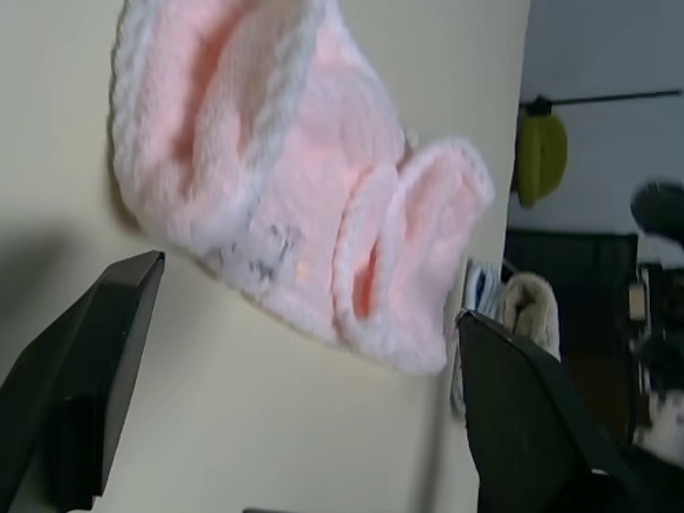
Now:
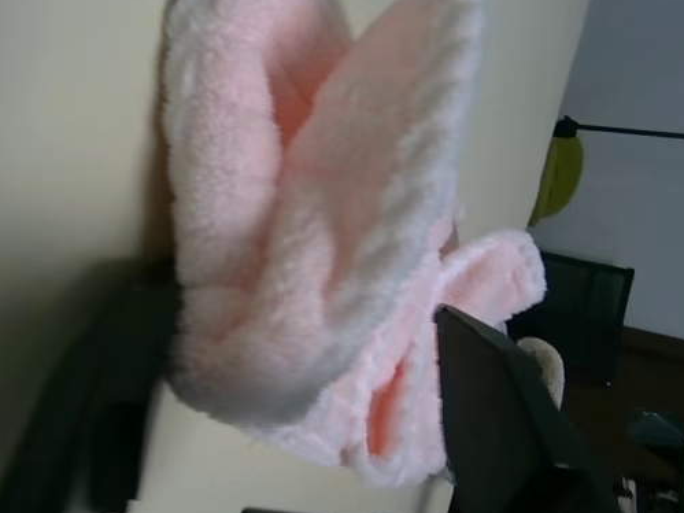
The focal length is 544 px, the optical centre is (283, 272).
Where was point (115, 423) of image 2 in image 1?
on the gripper
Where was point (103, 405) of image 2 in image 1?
on the gripper
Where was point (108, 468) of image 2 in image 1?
on the gripper
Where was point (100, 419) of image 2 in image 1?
on the gripper
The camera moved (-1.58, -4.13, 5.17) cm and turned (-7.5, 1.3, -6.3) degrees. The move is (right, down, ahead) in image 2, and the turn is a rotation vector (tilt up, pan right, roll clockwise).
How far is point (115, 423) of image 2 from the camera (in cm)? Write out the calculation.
In image 1: it moves with the camera, so can't triangulate
Depth by eye ≈ 8.8 cm
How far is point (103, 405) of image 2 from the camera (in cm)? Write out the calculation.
In image 1: it moves with the camera, so can't triangulate
Depth by eye ≈ 8.2 cm
